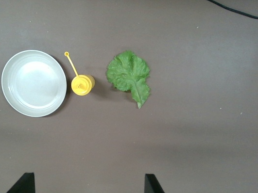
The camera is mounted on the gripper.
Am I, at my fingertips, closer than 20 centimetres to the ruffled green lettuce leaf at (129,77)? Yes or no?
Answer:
No
